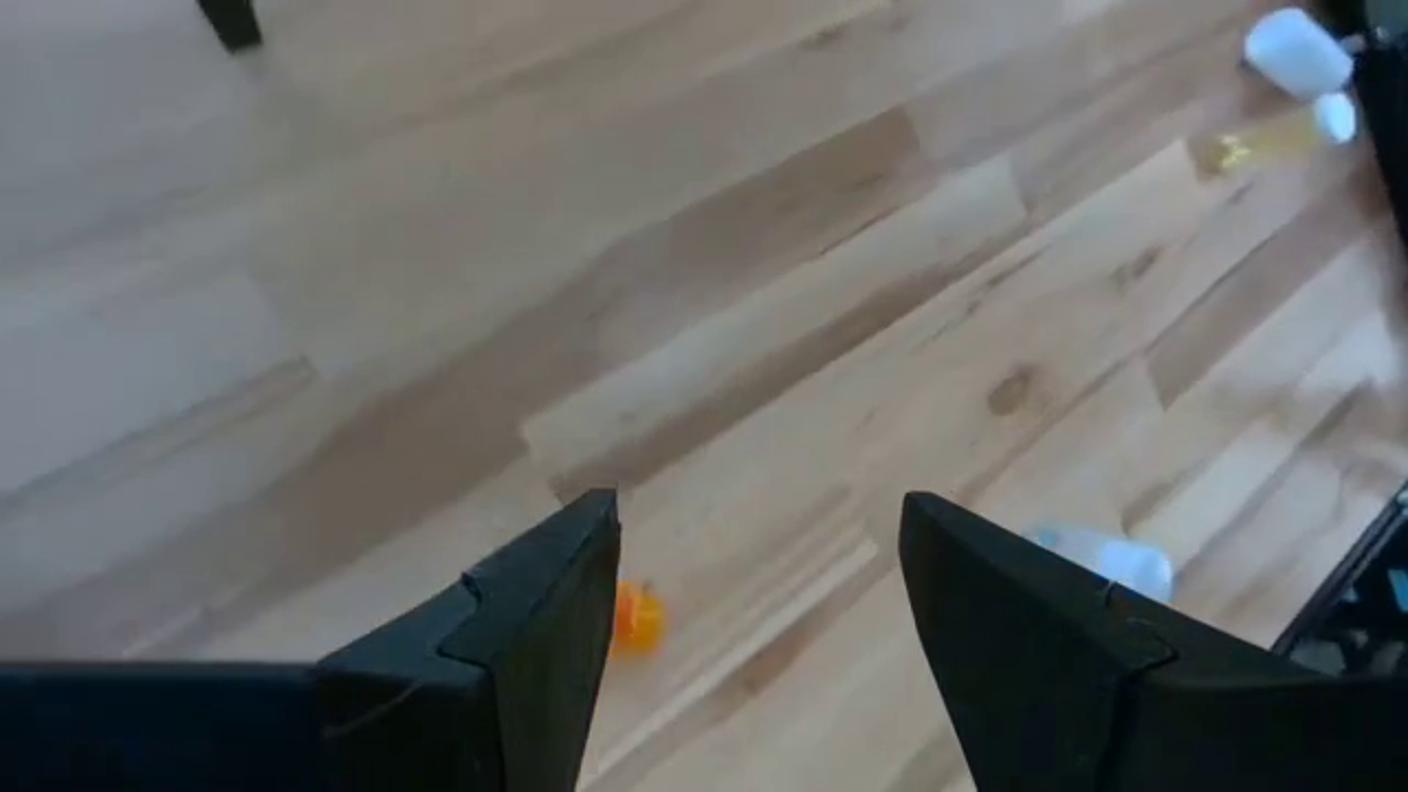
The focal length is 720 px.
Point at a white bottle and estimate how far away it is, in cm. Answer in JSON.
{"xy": [1127, 562], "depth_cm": 31.6}
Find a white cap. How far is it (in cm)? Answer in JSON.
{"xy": [1336, 119], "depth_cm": 38.5}
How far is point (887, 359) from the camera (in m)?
0.33
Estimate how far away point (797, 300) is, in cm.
31.4
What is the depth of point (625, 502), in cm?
28.1
